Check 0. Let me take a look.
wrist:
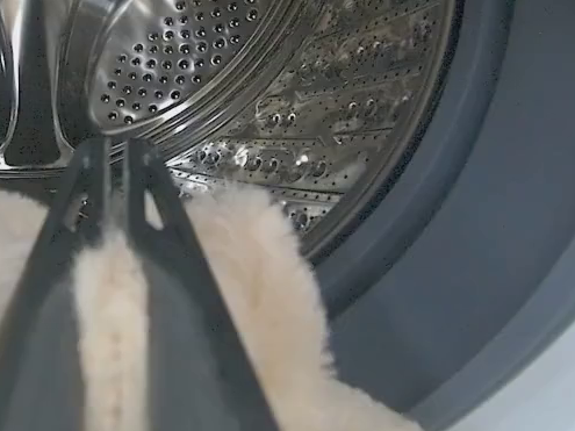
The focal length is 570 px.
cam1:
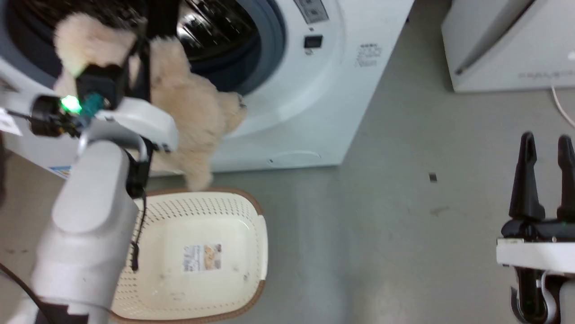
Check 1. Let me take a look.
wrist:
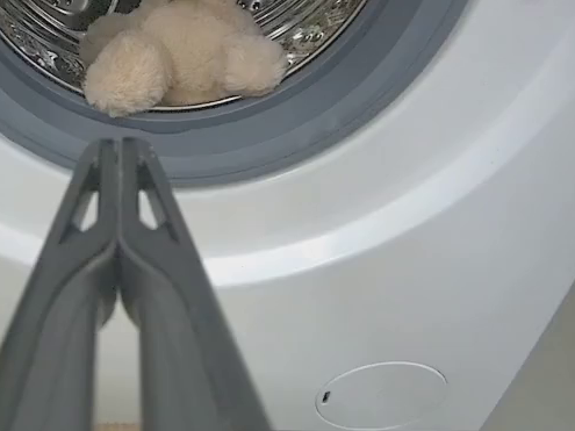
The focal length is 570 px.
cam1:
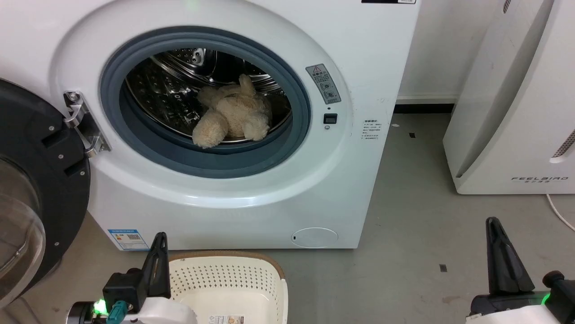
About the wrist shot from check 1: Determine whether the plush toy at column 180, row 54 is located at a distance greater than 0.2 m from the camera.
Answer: yes
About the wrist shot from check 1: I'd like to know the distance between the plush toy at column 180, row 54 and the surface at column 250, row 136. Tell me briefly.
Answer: About 0.114 m apart.
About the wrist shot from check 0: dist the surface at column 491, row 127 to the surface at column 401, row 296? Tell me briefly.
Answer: About 0.075 m apart.
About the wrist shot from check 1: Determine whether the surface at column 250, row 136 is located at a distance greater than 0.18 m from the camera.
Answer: yes
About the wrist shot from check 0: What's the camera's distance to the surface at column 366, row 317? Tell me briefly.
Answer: That's 0.257 m.
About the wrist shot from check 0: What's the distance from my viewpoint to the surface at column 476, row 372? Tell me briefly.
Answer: I'd estimate 0.220 m.
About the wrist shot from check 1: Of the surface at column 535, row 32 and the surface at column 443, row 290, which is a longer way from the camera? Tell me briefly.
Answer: The surface at column 443, row 290 is further away.
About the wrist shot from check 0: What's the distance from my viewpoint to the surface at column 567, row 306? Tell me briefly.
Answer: 0.200 m or so.
